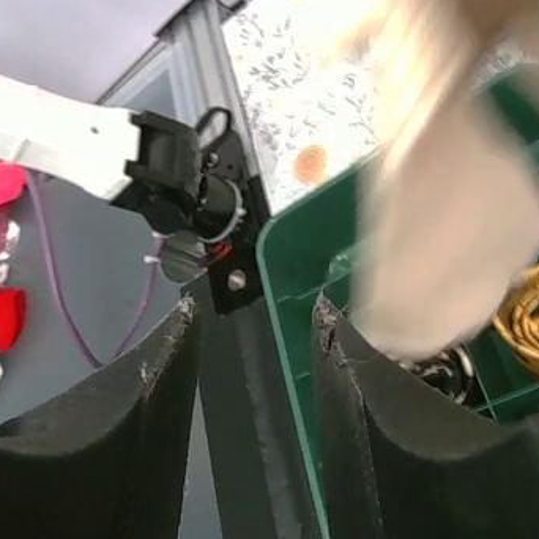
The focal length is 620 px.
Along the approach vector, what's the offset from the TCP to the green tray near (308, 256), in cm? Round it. 23
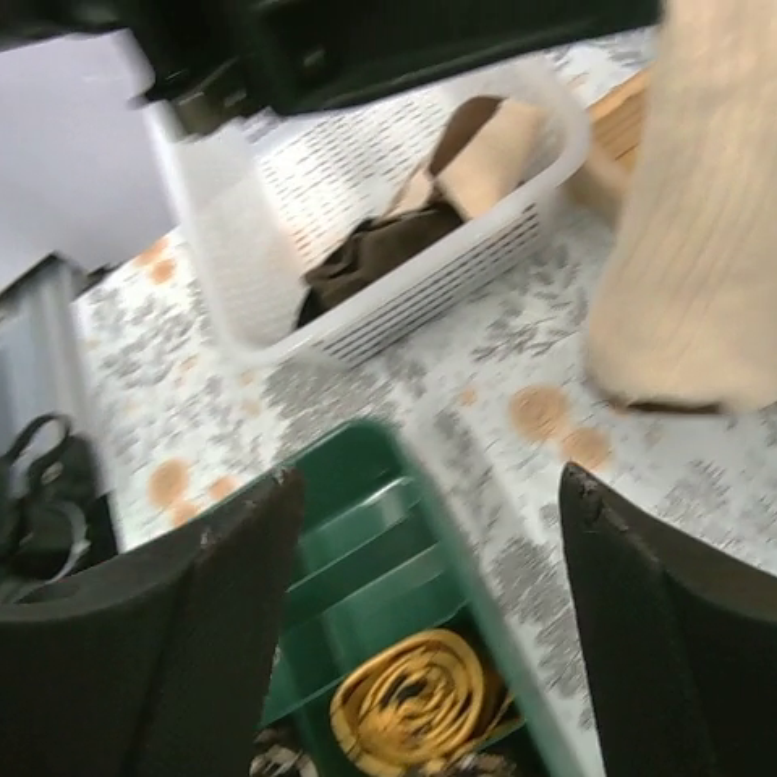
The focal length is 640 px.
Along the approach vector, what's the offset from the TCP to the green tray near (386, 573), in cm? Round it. 10
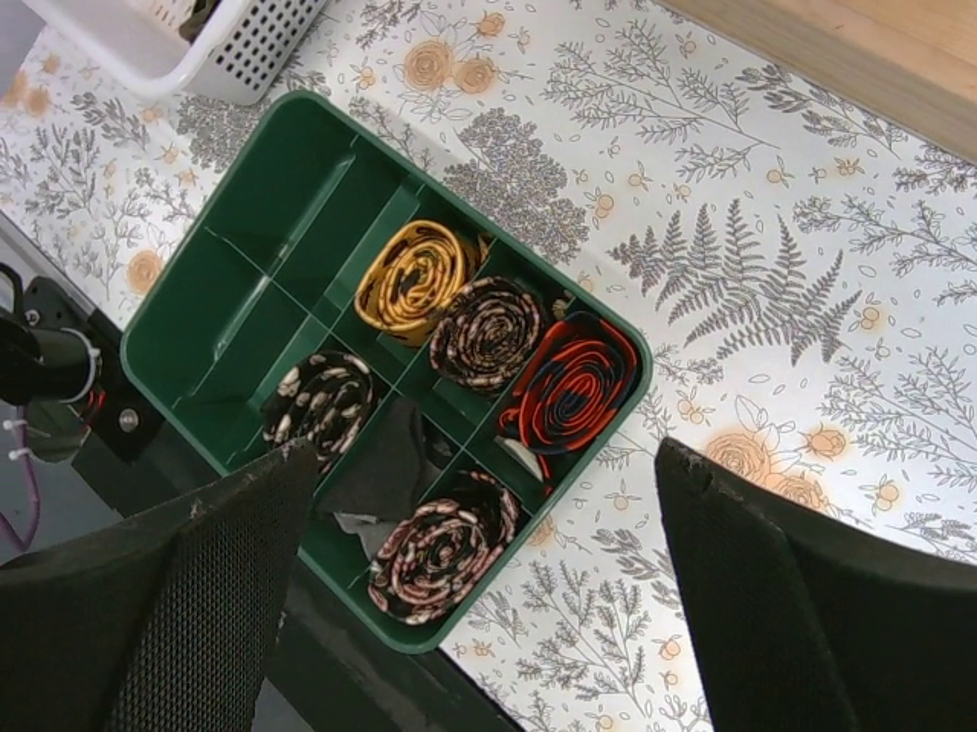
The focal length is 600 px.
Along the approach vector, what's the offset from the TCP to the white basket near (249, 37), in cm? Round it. 38
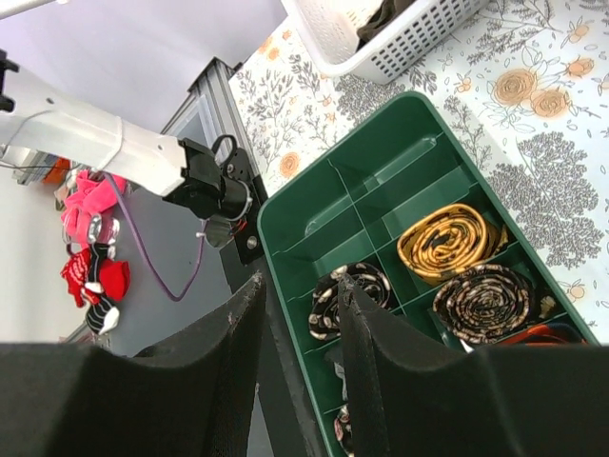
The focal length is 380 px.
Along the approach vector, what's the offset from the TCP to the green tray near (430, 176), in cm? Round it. 22
